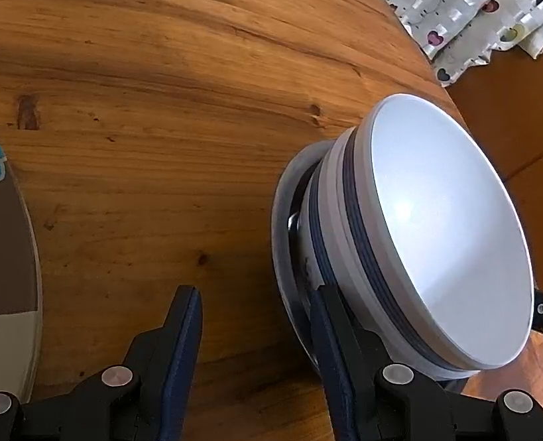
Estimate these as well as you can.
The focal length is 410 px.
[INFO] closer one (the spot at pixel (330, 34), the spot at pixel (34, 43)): spot at pixel (34, 43)
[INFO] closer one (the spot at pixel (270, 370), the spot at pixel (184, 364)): spot at pixel (184, 364)
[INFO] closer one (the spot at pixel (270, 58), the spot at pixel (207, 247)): spot at pixel (207, 247)
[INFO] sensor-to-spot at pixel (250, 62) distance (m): 0.244
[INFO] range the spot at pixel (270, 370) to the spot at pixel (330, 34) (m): 0.288
